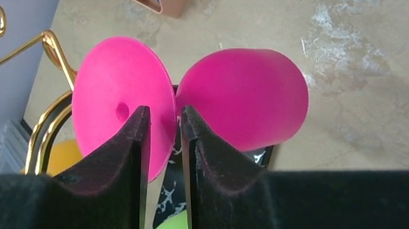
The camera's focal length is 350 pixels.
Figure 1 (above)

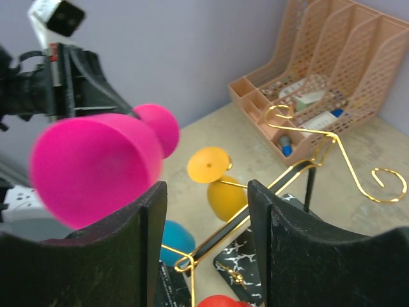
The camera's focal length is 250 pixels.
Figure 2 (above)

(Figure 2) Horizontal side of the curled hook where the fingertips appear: left
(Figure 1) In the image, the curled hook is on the left.
